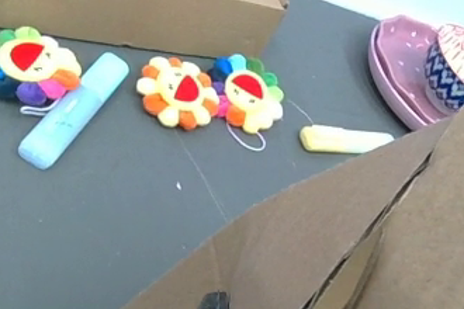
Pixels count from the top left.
Q1. The colourful toy near <252, 96> is the destination. Which way should the flower toy near <180, 94> be pushed: left or right?
A1. right

Q2. Is the flower toy near <180, 94> less than 0.03 meters wide from edge to edge? Reply YES or NO.
A2. NO.

